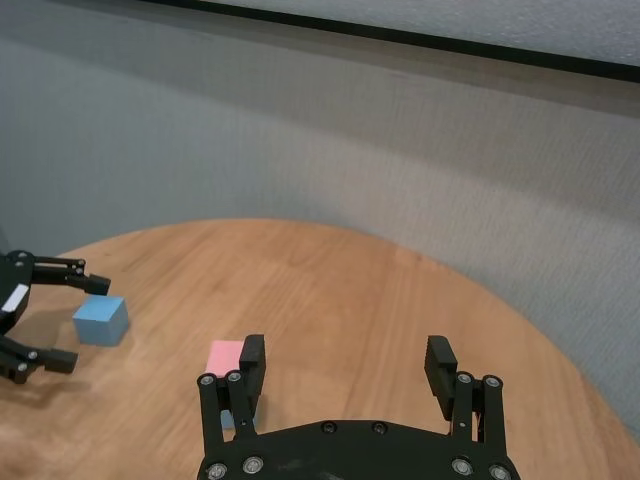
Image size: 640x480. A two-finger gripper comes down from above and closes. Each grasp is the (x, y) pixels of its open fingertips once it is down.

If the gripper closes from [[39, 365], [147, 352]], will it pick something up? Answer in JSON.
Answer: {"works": false, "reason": "misses"}

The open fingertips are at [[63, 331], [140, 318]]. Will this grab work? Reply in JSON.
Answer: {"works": true}

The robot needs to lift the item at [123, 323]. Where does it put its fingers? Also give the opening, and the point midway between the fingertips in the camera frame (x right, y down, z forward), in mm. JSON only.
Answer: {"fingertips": [[61, 333], [139, 309]], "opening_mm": 63, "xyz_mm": [-191, 69, 344]}

